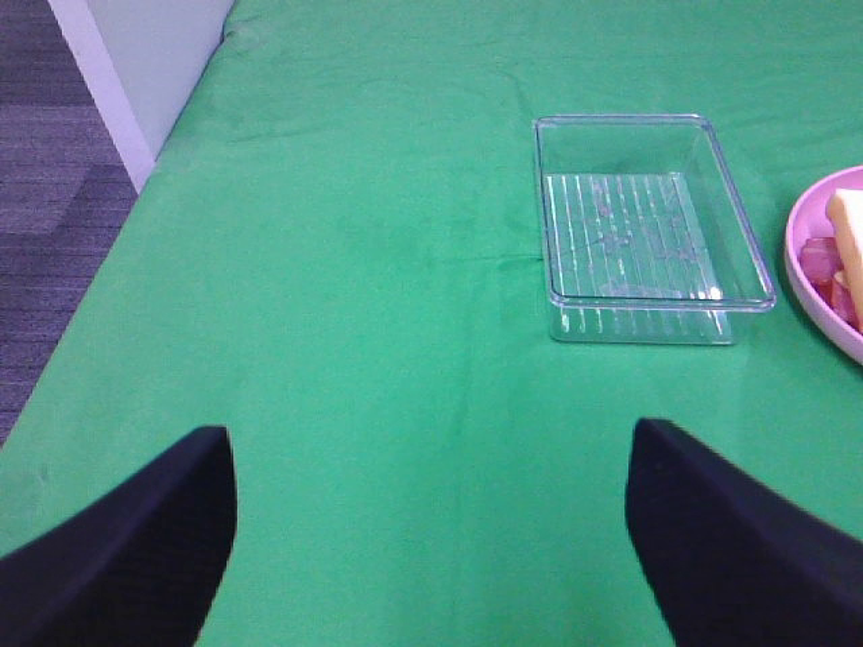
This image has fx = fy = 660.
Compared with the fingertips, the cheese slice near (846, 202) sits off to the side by twenty-eight centimetres to the right.
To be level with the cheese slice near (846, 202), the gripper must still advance thirty-four centimetres.
